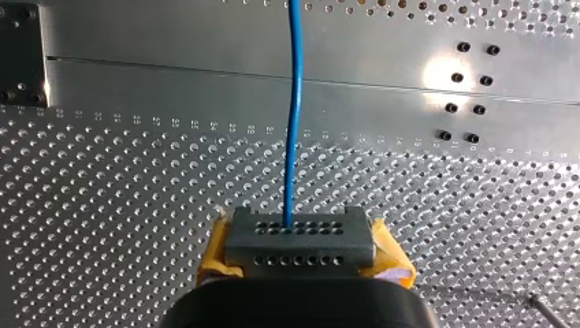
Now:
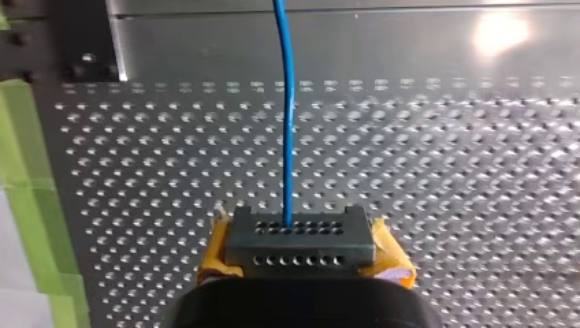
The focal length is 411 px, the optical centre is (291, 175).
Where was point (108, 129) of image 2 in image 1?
[31, 143]
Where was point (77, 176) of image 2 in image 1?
[1, 180]
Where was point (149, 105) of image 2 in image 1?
[68, 128]
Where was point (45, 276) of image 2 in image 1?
out of view
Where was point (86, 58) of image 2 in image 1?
[19, 86]
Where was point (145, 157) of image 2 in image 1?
[61, 169]
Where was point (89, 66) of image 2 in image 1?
[20, 92]
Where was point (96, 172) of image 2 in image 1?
[18, 178]
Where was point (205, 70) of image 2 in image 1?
[116, 105]
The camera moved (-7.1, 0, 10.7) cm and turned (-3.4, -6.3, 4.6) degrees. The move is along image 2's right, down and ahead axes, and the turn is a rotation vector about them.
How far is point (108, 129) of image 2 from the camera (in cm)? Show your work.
Match in image 1: (31, 143)
Lens distortion: small
With the camera's turn undone = (31, 143) rotated by (3.4, 6.3, -4.6) degrees = (87, 139)
Disparity in x = 87 − 108 = -21 px
Pixels from centre = 87 − 291 = -204 px
Depth = (focal length × move right − pixels from centre × move ahead) ÷ disparity = (411 × (-7.1) − (-204) × 10.7) ÷ (-21) = (-2918.1 − (-2182.8)) ÷ (-21) = -735.3 ÷ (-21) = 35.0 cm
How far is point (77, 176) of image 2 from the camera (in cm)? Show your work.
Match in image 1: (1, 180)
Lens distortion: small
With the camera's turn undone = (1, 180) rotated by (3.4, 6.3, -4.6) degrees = (64, 176)
Disparity in x = 64 − 77 = -13 px
Pixels from centre = 64 − 291 = -227 px
Depth = (focal length × move right − pixels from centre × move ahead) ÷ disparity = (411 × (-7.1) − (-227) × 10.7) ÷ (-13) = (-2918.1 − (-2428.9)) ÷ (-13) = -489.2 ÷ (-13) = 37.6 cm
